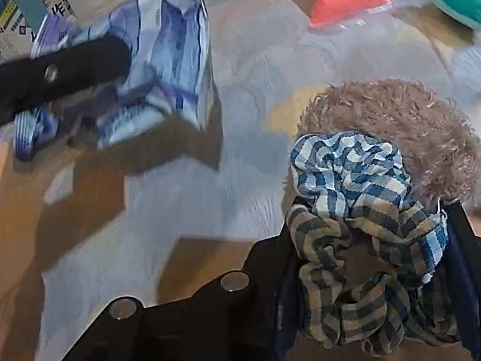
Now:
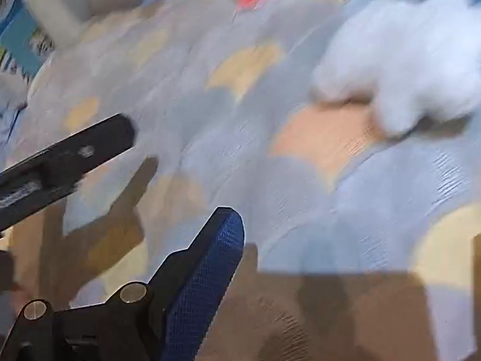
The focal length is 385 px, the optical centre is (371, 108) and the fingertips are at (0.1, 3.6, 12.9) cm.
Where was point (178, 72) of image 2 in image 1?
[223, 92]
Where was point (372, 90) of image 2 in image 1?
out of view
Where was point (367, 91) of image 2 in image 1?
out of view
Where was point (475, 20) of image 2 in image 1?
out of view
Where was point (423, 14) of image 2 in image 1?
out of view
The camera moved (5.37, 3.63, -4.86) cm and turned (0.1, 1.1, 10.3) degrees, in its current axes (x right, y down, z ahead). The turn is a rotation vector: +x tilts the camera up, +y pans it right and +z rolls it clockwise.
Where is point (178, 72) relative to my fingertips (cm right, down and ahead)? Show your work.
Match in image 1: (223, 92)
Lens distortion: too large to triangulate
Depth ≈ 26.9 cm
Right of the camera ≈ -14.9 cm
Down from the camera ≈ -2.8 cm
From the fingertips = (right, down, depth) − fingertips = (-14.9, -2.8, 26.9) − (0.1, 3.6, 12.9) = (-15.0, -6.4, 14.0) cm
Between the fingers? no
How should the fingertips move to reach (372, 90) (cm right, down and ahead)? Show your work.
Match in image 1: out of view, so can't triangulate
Depth ≈ 17.9 cm
Right of the camera = (x − centre x) × depth / focal length = (372 − 371) × 17.9 / 385 = 0.0 cm
Down from the camera = (y − centre y) × depth / focal length = (90 − 108) × 17.9 / 385 = -0.8 cm
From the fingertips = (right, down, depth) − fingertips = (0.0, -0.8, 17.9) − (0.1, 3.6, 12.9) = (-0.1, -4.4, 5.0) cm
Between the fingers? no
